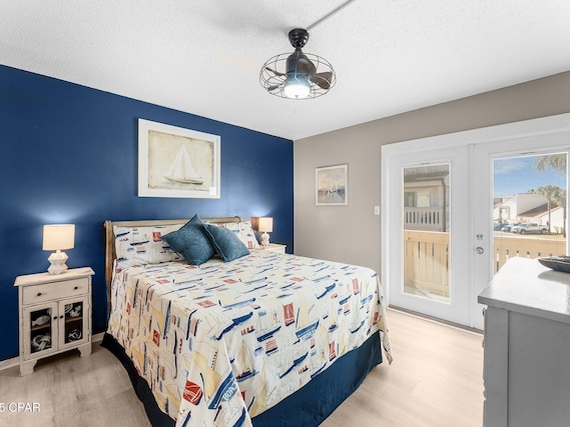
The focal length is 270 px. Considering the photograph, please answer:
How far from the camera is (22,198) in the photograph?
2.36 m

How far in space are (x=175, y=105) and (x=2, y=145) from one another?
1548 mm

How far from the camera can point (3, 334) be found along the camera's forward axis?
229 cm

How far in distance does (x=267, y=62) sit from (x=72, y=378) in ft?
9.32

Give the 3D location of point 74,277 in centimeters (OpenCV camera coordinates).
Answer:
(-177, 54, 232)

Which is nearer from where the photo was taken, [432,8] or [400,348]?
[432,8]

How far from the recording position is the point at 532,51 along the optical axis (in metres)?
2.03

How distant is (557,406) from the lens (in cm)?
78

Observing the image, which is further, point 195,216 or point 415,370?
point 195,216

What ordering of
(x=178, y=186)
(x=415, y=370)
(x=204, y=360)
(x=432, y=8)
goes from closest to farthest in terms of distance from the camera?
(x=204, y=360)
(x=432, y=8)
(x=415, y=370)
(x=178, y=186)

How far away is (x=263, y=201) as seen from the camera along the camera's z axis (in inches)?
168

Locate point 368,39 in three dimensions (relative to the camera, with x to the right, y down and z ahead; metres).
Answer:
(0.58, -1.22, 1.90)

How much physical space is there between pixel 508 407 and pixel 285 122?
3.57m

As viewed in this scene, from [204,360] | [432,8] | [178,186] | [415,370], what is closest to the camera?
[204,360]

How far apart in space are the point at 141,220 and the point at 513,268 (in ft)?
10.5

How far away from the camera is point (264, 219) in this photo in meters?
3.99

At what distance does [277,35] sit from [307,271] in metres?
1.75

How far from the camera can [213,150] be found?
3620 millimetres

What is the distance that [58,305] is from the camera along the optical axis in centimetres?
226

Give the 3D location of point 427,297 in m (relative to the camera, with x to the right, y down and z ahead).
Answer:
(1.68, 1.00, 3.21)

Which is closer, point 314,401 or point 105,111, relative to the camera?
point 314,401

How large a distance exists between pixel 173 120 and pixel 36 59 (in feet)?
4.14

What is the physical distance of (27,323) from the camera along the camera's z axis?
7.00 ft
